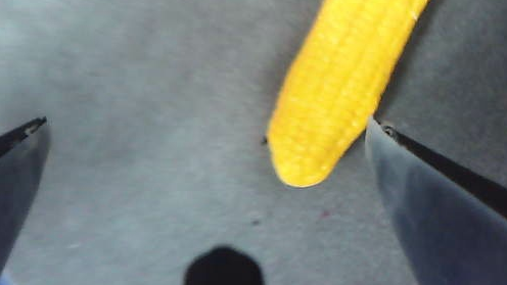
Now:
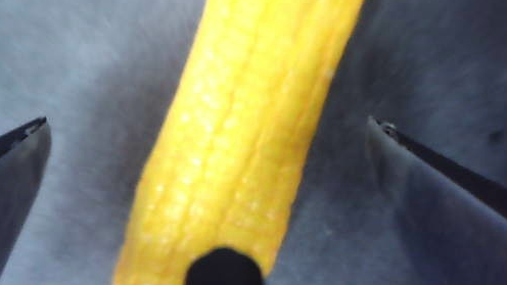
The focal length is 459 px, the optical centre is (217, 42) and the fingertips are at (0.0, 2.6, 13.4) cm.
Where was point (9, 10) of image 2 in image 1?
out of view
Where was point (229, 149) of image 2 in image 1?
[346, 55]
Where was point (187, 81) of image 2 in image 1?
[323, 15]
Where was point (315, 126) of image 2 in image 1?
[402, 47]
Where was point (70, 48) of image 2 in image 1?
out of view
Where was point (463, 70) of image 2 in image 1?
out of view
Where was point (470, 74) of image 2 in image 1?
out of view
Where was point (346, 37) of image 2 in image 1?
out of view
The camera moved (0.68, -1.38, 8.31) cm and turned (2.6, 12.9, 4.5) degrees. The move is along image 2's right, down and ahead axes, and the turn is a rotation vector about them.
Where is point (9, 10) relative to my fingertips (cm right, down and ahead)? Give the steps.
In image 1: out of view, so can't triangulate
Depth ≈ 15.7 cm
Right of the camera = (x - centre x) × depth / focal length = (9 - 217) × 15.7 / 459 = -7.1 cm
Down from the camera = (y - centre y) × depth / focal length = (10 - 42) × 15.7 / 459 = -1.1 cm
Offset = (right, down, depth) - fingertips = (-7.1, -1.1, 15.7) - (0.0, 2.6, 13.4) = (-7.1, -3.7, 2.3) cm
Would the fingertips close on that exact spot? no
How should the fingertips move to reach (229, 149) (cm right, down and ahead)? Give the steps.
In image 1: (346, 55)
Lens distortion: small
Corrected for the turn = (346, 55) rotated by (-2.6, -12.9, -4.5) degrees = (241, 69)
Shift in y = 69 - 149 = -80 px
Pixels from centre = 69 - 42 = 27 px
Depth = (focal length × move down - pixels from centre × move ahead) / shift = (459 × (-1.38) - 27 × 8.31) / (-80) = (-633.42 - 224.37) / (-80) = -857.79 / (-80) = 10.7 cm
Right of the camera = (x - centre x) × depth / focal length = (229 - 217) × 10.7 / 459 = 0.3 cm
Down from the camera = (y - centre y) × depth / focal length = (149 - 42) × 10.7 / 459 = 2.5 cm
Offset = (right, down, depth) - fingertips = (0.3, 2.5, 10.7) - (0.0, 2.6, 13.4) = (0.3, -0.1, -2.7) cm
Would the fingertips close on that exact spot? maybe
